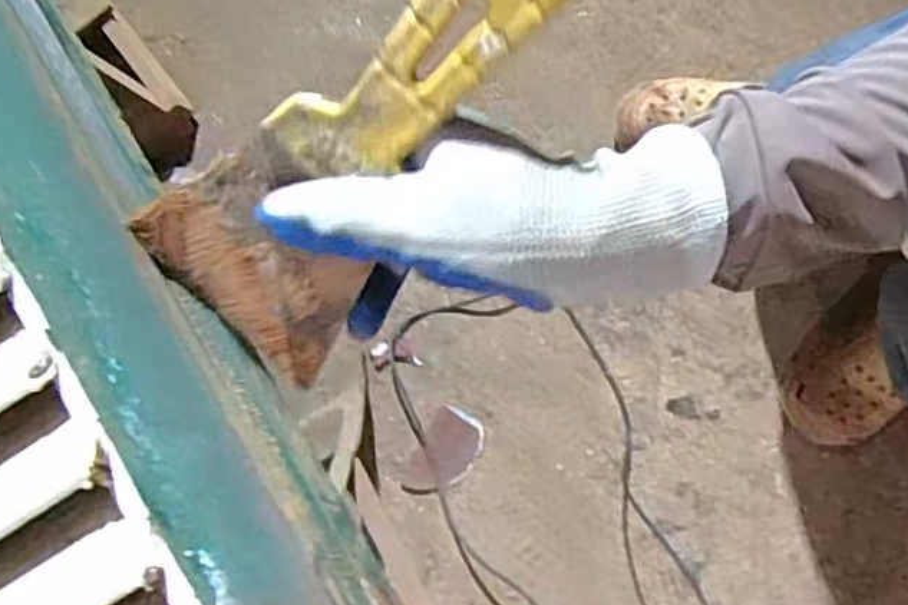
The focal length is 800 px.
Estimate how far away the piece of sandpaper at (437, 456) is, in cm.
114.5
